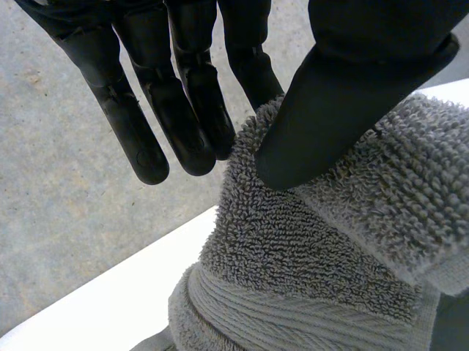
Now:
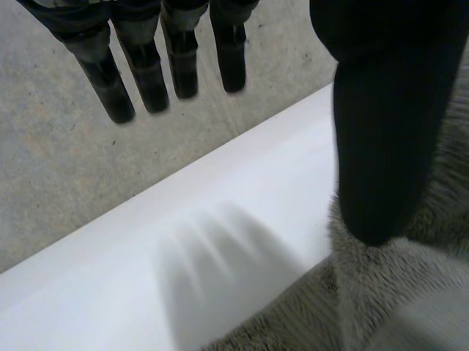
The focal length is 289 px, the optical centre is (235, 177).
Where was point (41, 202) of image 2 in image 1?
[75, 252]
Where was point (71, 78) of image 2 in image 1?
[104, 157]
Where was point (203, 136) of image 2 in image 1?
[202, 196]
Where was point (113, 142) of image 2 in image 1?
[133, 203]
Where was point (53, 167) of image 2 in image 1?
[86, 224]
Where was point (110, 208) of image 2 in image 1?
[127, 256]
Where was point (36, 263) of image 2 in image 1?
[69, 302]
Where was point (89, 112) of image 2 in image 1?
[116, 181]
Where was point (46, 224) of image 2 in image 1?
[77, 270]
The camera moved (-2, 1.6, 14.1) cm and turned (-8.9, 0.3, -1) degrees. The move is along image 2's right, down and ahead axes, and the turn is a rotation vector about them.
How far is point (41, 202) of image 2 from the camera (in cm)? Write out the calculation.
In image 1: (75, 252)
Lens distortion: small
Corrected for the turn = (75, 252) rotated by (8.9, -0.3, 1) degrees = (76, 203)
Parallax in x = 76 − 41 = 35 px
Pixels from centre = 76 − 235 = -159 px
Depth = (focal length × move right − pixels from centre × move ahead) / parallax = (289 × (-2) − (-159) × 14.1) / 35 = (-578 − (-2241.9)) / 35 = 1663.9 / 35 = 47.5 cm
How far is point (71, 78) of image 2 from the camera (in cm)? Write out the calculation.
In image 1: (104, 157)
Lens distortion: small
Corrected for the turn = (104, 157) rotated by (8.9, -0.3, 1) degrees = (100, 109)
Parallax in y = 109 − 78 = 31 px
Pixels from centre = 109 − 177 = -68 px
Depth = (focal length × move down − pixels from centre × move ahead) / parallax = (289 × 1.6 − (-68) × 14.1) / 31 = (462.4 − (-958.8)) / 31 = 1421.2 / 31 = 45.8 cm
